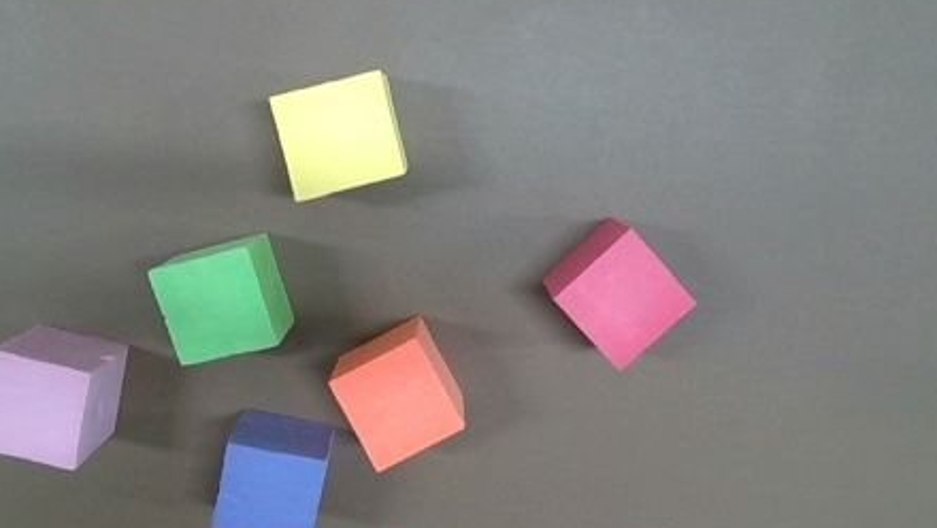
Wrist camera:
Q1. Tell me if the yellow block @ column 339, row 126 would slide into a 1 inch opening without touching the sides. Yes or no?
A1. No.

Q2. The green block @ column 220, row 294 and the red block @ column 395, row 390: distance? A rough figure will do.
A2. A string stretched from the green block @ column 220, row 294 to the red block @ column 395, row 390 would measure 4 inches.

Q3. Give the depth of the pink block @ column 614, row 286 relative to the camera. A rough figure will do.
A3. From the lens, the pink block @ column 614, row 286 is about 18 inches away.

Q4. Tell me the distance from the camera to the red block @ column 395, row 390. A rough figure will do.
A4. Measured from the camera, the red block @ column 395, row 390 is 19 inches away.

